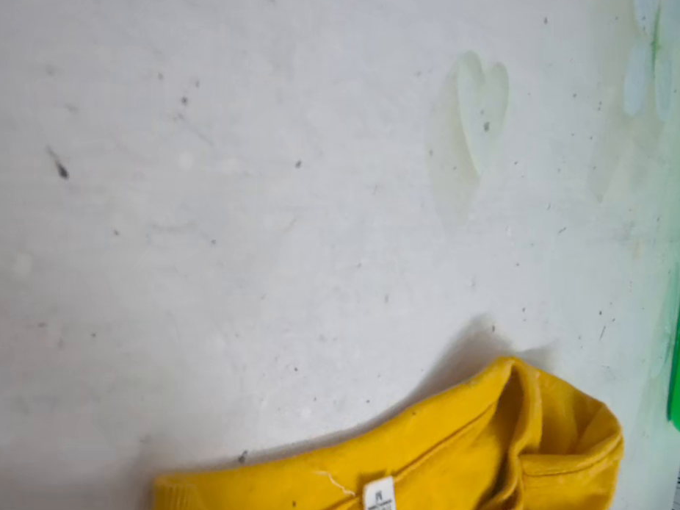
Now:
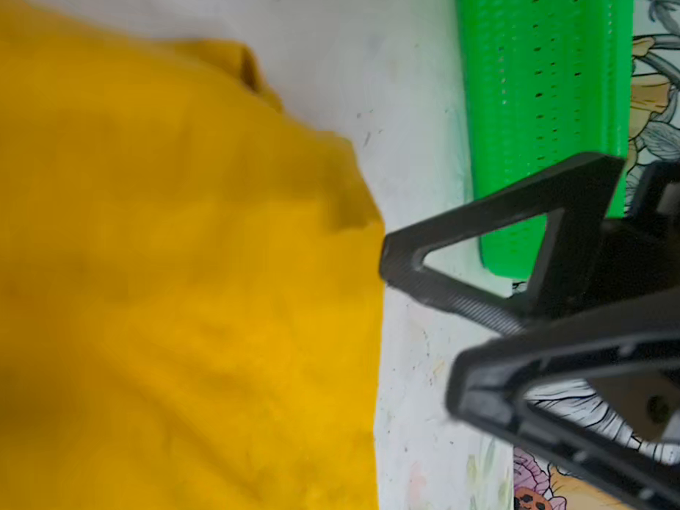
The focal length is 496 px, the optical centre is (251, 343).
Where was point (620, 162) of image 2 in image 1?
moved
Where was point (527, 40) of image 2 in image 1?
out of view
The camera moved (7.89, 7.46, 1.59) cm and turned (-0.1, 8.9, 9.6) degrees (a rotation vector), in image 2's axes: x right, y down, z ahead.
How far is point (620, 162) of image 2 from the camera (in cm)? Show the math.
Same point in image 1: it moved, so can't triangulate
Depth by eye ≈ 15.6 cm
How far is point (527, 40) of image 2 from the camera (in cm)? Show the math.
Same point in image 1: out of view, so can't triangulate
Depth by eye ≈ 35.8 cm
